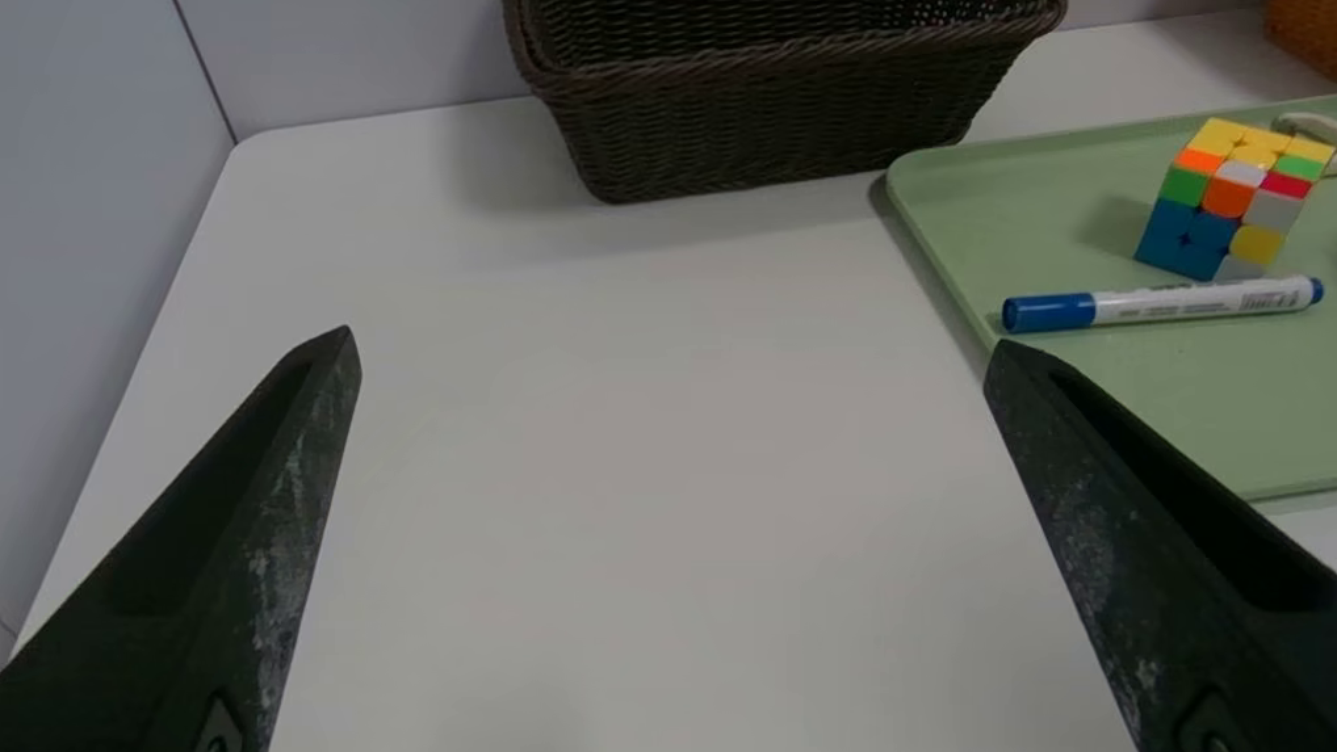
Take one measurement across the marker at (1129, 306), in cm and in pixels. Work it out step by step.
Physical size ≈ 14.6 cm
Opposite edges: (1000, 317), (1323, 291)
Apparent size = √((1323 − 1000)² + (317 − 291)²) = 324 px
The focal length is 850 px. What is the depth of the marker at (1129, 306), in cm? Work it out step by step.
Depth = focal length × physical size ÷ apparent size = 850 × 14.6 ÷ 324 = 38.3 cm
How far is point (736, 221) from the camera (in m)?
0.49
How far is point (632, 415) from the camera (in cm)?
39.4
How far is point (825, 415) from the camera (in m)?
0.38
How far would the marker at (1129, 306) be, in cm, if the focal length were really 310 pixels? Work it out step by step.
Depth = focal length × physical size ÷ apparent size = 310 × 14.6 ÷ 324 = 14.0 cm
